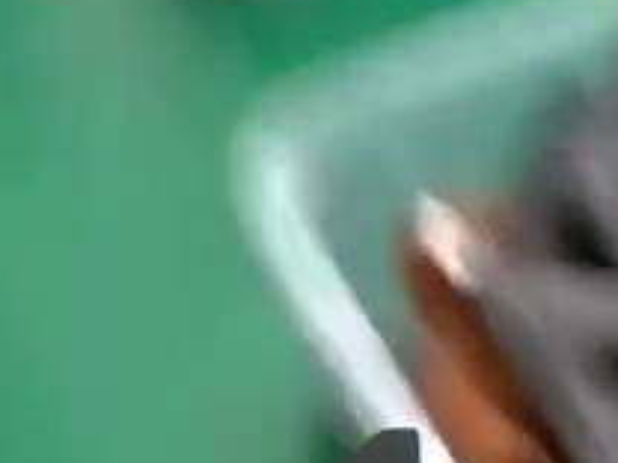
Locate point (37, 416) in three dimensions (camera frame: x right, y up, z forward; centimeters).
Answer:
(-9.2, -6.5, 35.5)

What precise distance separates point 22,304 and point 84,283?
0.022 metres

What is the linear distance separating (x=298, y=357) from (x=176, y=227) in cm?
7.3

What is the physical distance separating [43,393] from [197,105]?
138 mm

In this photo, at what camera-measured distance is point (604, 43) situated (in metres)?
0.258

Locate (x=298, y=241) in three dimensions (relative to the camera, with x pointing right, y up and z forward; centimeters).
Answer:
(-0.1, -0.3, 22.0)

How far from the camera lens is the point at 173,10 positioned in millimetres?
458

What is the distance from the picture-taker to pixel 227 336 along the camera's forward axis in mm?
372

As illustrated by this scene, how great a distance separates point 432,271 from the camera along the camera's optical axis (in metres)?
0.242

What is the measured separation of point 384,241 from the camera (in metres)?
0.261

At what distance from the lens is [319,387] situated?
361mm

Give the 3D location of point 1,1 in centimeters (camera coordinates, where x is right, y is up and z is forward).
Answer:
(-12.8, 9.7, 45.6)

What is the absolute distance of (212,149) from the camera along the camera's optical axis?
418 mm

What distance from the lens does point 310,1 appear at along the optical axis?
463 mm

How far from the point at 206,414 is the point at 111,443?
0.033 metres

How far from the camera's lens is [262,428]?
13.89 inches

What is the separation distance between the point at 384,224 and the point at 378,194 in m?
0.012
